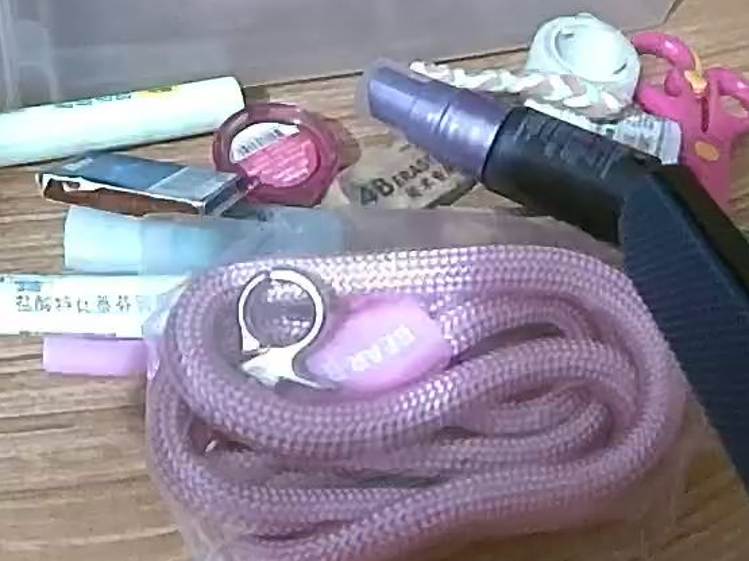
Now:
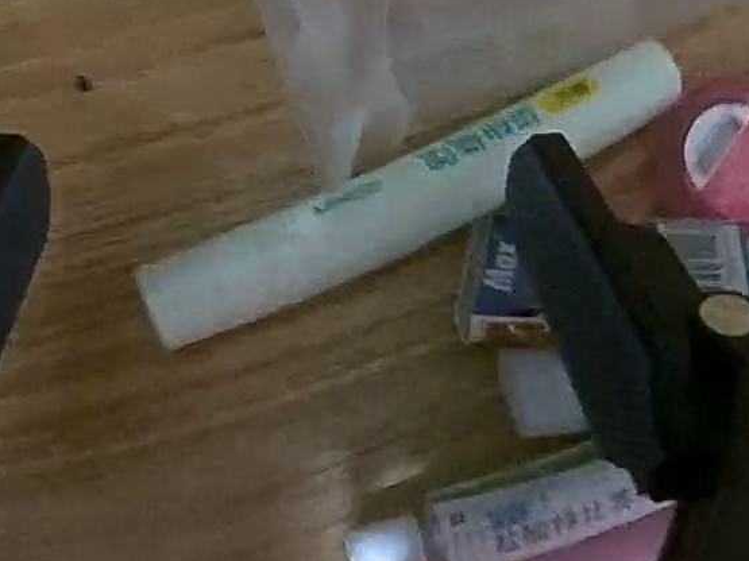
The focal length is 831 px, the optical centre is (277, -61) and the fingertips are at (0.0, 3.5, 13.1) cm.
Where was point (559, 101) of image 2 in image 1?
[150, 94]
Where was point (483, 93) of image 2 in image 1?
[114, 89]
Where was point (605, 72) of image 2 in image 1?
[191, 85]
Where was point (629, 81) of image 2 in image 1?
[204, 92]
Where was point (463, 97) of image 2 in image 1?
[97, 86]
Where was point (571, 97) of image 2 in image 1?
[158, 93]
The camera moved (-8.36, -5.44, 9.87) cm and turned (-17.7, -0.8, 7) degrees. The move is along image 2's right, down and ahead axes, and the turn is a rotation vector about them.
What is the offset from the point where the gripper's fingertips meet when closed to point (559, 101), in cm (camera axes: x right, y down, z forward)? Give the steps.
Same point in image 1: (150, 94)
Lens distortion: significant, but it mostly cancels in the depth
Corrected for the turn = (150, 94) rotated by (17.7, 0.8, -7) degrees = (167, -151)
Shift in x = 167 - 559 = -392 px
Pixels from centre = 167 - 277 = -110 px
Depth = (focal length × move right - pixels from centre × move ahead) / shift = (831 × (-8.36) - (-110) × 9.87) / (-392) = (-6947.16 - (-1085.7)) / (-392) = -5861.46 / (-392) = 15.0 cm
Right of the camera ≈ 5.3 cm
Down from the camera ≈ 3.1 cm
Offset = (right, down, depth) - fingertips = (5.3, 3.1, 15.0) - (0.0, 3.5, 13.1) = (5.3, -0.4, 1.9) cm
Would the fingertips close on that exact spot? no
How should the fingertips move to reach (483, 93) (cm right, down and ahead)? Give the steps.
Same point in image 1: (114, 89)
Lens distortion: small
Corrected for the turn = (114, 89) rotated by (17.7, 0.8, -7) degrees = (131, -151)
Shift in x = 131 - 483 = -352 px
Pixels from centre = 131 - 277 = -146 px
Depth = (focal length × move right - pixels from centre × move ahead) / shift = (831 × (-8.36) - (-146) × 9.87) / (-352) = (-6947.16 - (-1441.02)) / (-352) = -5506.14 / (-352) = 15.6 cm
Right of the camera = (x - centre x) × depth / focal length = (483 - 277) × 15.6 / 831 = 3.9 cm
Down from the camera = (y - centre y) × depth / focal length = (93 - (-61)) × 15.6 / 831 = 2.9 cm
Offset = (right, down, depth) - fingertips = (3.9, 2.9, 15.6) - (0.0, 3.5, 13.1) = (3.9, -0.6, 2.5) cm
Would the fingertips close on that exact spot? no
